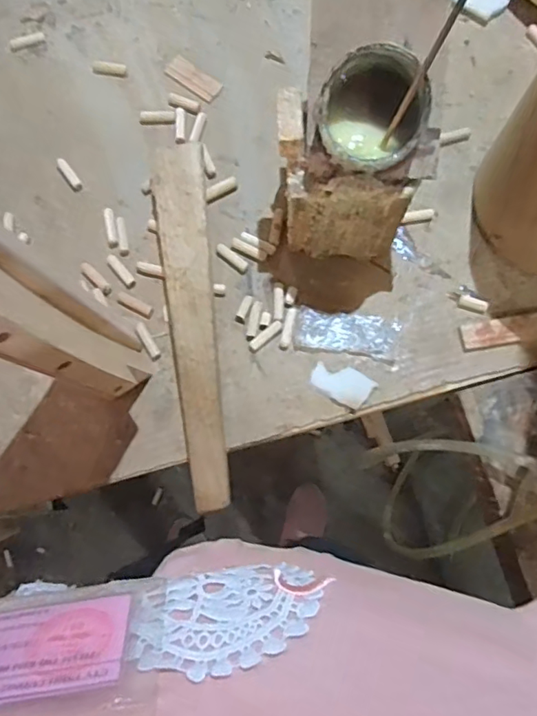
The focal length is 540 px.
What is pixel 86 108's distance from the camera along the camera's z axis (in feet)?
2.05

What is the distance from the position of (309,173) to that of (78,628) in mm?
377

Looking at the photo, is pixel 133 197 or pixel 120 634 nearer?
pixel 120 634

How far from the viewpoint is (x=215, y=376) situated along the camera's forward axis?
525 millimetres

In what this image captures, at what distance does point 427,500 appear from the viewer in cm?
126.2

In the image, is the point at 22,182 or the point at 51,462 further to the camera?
the point at 22,182

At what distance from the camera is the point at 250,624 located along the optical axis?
227mm

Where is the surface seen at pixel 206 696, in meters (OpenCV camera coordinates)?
(-0.023, 0.127, 0.203)

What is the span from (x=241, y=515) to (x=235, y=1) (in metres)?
1.08

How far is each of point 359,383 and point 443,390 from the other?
87mm

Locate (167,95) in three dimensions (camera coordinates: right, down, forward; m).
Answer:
(-0.116, -0.303, 0.624)

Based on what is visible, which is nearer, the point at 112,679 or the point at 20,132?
the point at 112,679

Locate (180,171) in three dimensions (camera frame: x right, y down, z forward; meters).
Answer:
(-0.091, -0.192, 0.558)

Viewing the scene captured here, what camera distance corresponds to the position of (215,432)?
0.52 meters

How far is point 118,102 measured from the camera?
24.58 inches

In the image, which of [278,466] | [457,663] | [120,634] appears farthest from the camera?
[278,466]

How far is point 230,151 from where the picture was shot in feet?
2.01

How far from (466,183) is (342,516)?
95.6cm

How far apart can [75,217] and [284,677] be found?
0.53 meters

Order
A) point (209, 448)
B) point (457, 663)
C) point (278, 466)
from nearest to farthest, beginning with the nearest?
point (457, 663) → point (209, 448) → point (278, 466)

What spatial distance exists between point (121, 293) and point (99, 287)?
0.079ft

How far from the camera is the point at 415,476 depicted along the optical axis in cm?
128.0

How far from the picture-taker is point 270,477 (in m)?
1.35
